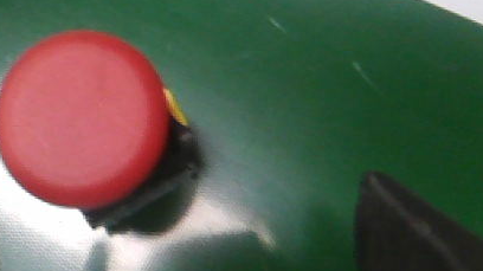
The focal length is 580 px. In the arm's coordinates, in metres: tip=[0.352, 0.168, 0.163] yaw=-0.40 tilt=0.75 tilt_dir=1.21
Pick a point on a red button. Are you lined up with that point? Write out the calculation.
Red button: pixel (82, 108)
Spot straight below the gripper: (192, 254)
Offset right in the picture ≈ -0.020 m
Offset up in the picture ≈ 0.021 m
Picture right, in the arm's axes = (cos(yaw), sin(yaw)) = (cos(-0.40), sin(-0.40)) = (0.921, -0.389)
Picture up, in the arm's axes = (-sin(yaw), cos(yaw)) = (0.389, 0.921)
Move = offset right · picture right + offset up · picture up = -0.020 · (0.921, -0.389) + 0.021 · (0.389, 0.921) = (-0.010, 0.027) m
Target = tip + move = (0.352, 0.168) + (-0.010, 0.027) = (0.342, 0.195) m
Length of the move = √((-0.010)² + 0.027²) = 0.029 m
Lined up (within 0.02 m)? 0.029 ≥ 0.02, so no
